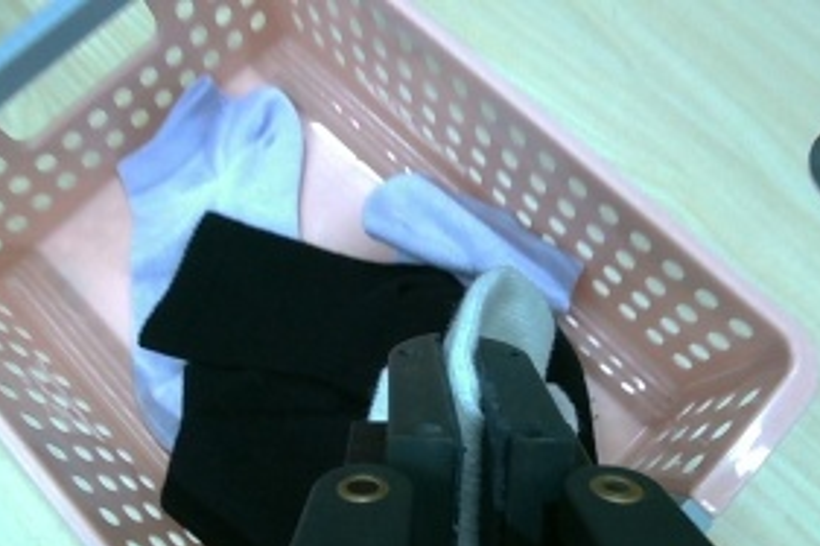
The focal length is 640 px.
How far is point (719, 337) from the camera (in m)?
0.231
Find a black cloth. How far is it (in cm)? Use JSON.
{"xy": [281, 313], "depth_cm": 27.8}
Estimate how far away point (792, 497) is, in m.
0.270
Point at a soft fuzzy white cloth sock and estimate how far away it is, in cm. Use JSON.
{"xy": [447, 232], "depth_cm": 27.5}
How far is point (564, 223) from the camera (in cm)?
25.6
